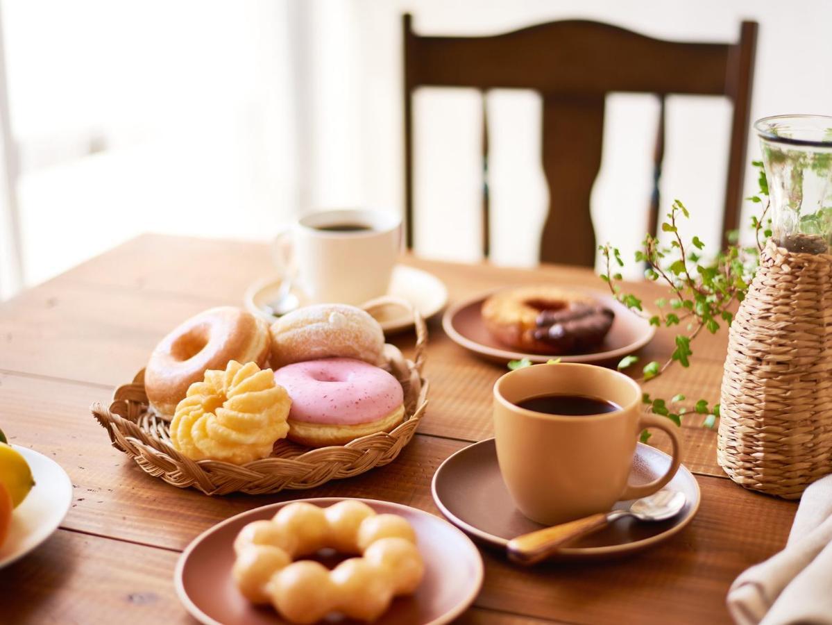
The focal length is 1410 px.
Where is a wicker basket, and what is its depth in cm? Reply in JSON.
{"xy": [285, 453], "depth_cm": 88.5}
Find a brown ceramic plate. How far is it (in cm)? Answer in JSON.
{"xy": [502, 521], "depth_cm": 81.5}
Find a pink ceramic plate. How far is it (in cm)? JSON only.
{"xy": [498, 352], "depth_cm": 106.4}
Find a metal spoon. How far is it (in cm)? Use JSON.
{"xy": [592, 523], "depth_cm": 77.7}
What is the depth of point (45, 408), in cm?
98.8
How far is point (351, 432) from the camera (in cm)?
87.6
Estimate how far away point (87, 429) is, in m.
0.95
